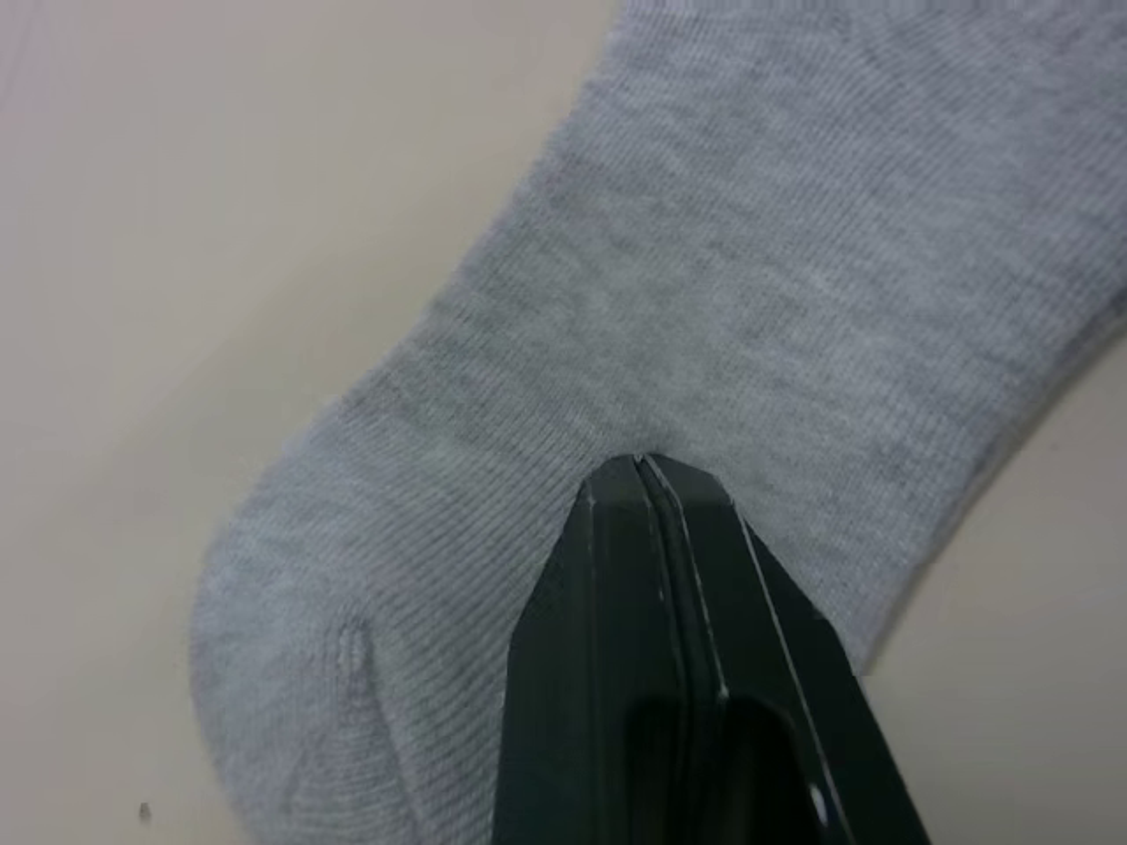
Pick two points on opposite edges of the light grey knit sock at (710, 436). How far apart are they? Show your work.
True span ~ 7.0 cm
Edge pixels: (471, 253), (904, 586)
Span in pixels = sqrt((904 - 471)**2 + (586 - 253)**2) = 546 px
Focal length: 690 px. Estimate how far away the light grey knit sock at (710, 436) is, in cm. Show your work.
Distance from the camera = focal length * true span / span in pixels = 690 * 7.0 / 546 = 8.8 cm
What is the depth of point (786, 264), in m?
0.09
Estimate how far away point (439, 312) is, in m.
0.10
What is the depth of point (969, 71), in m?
0.08
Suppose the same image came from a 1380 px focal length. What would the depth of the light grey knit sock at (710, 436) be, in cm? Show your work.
Distance from the camera = focal length * true span / span in pixels = 1380 * 7.0 / 546 = 17.7 cm
